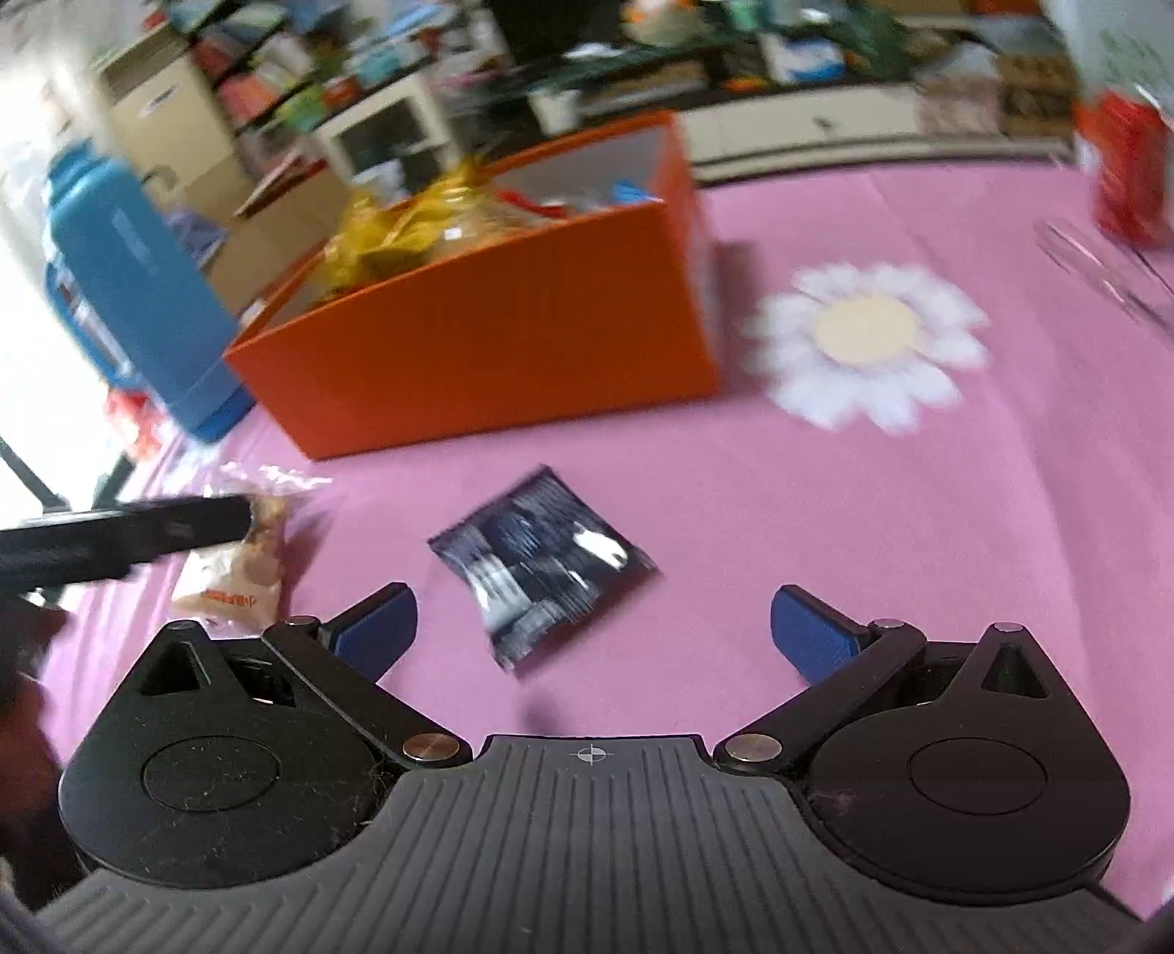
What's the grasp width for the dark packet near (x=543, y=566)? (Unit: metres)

About 0.058 metres, judging by the image.

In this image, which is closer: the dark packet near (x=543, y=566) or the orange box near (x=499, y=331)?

The dark packet.

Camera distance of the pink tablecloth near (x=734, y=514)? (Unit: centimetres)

20.7 centimetres from the camera.

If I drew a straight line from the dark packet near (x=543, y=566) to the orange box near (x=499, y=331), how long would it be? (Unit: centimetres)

Approximately 10.7 centimetres.

